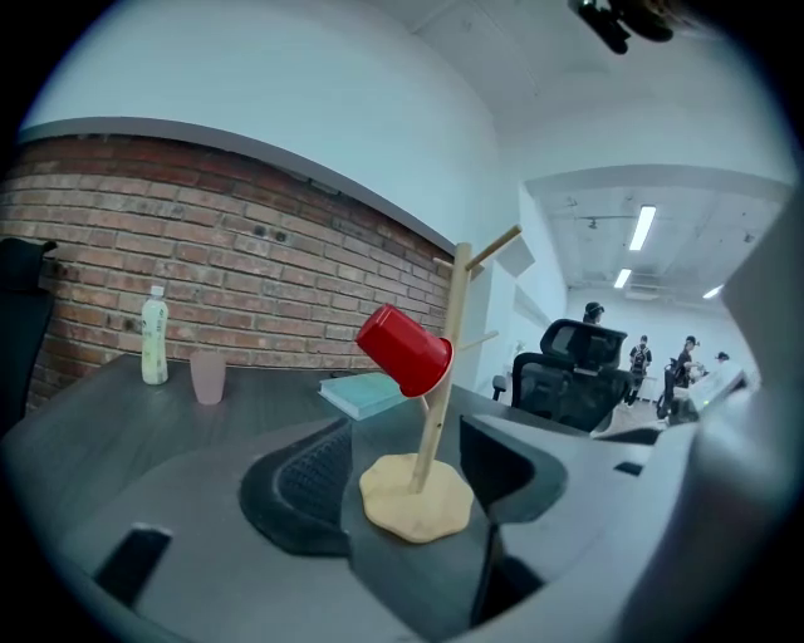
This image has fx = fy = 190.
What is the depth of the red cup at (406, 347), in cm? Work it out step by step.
True size ≈ 5.2 cm
Edges: (384, 370), (424, 330)
Apparent size = √((424 − 384)² + (370 − 330)²) = 57 px
Distance from the camera = focal length × true size / apparent size = 190 × 5.2 / 57 = 17.3 cm
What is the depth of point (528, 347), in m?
2.37
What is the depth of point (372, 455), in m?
0.29
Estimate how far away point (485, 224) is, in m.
1.08
